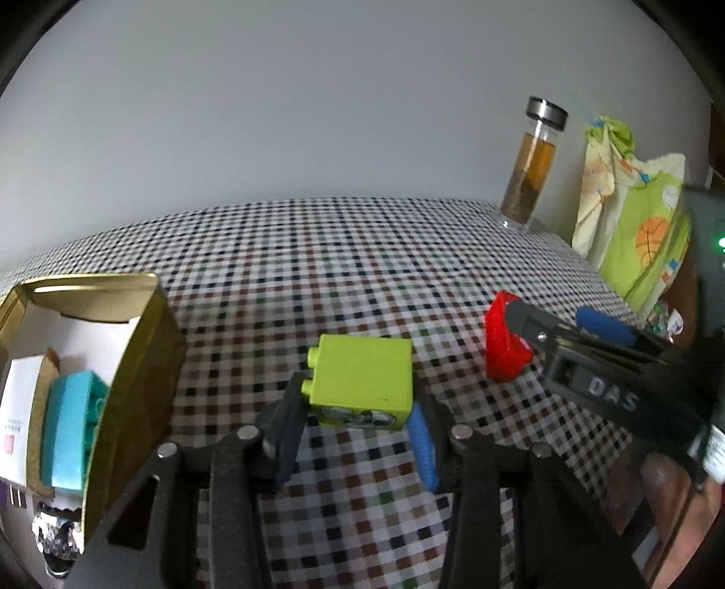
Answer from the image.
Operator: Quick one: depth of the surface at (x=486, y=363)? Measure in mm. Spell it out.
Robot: one hundred seventy-six millimetres
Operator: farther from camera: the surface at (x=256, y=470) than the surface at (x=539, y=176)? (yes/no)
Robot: no
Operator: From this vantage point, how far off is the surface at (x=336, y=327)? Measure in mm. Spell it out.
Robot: one hundred eighty-eight millimetres
